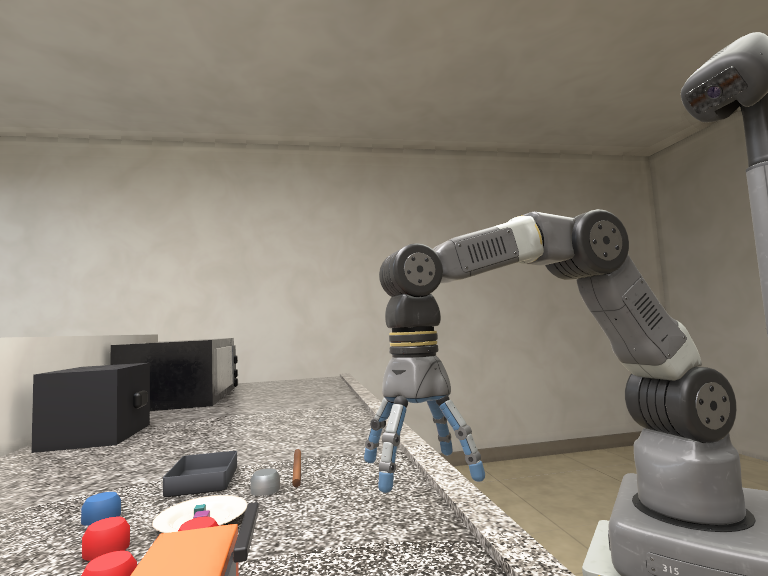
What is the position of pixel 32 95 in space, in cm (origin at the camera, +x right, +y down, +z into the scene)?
(-252.2, -138.1, 306.8)

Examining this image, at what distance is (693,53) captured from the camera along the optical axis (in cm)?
296.0

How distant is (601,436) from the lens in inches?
169.44

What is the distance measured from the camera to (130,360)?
215.2 cm

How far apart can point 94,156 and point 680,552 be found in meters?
4.59

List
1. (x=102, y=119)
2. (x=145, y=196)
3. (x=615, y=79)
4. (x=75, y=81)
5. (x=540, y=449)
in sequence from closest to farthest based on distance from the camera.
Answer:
(x=75, y=81)
(x=615, y=79)
(x=102, y=119)
(x=145, y=196)
(x=540, y=449)

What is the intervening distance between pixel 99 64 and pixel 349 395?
2.65 metres

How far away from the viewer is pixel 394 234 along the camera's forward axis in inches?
165.12

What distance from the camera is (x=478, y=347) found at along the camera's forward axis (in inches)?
166.94

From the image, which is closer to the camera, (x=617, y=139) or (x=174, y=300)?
(x=174, y=300)

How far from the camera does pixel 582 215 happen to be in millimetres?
584

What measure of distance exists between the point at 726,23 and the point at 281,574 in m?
3.70

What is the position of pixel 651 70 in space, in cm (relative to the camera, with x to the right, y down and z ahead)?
(196.5, -159.8, 314.1)

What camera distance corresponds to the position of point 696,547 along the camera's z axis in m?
0.54

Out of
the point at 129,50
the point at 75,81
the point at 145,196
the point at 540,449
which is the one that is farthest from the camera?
the point at 540,449

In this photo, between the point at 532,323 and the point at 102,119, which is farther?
the point at 532,323

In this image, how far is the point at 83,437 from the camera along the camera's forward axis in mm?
1467

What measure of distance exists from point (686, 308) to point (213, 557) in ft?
16.84

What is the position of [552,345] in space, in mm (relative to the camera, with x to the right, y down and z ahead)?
(1731, 591, 4392)

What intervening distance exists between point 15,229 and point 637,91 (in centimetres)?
523.3

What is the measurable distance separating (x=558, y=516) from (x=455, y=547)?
8.737 feet

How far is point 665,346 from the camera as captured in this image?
23.36 inches

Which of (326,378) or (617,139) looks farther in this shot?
(617,139)
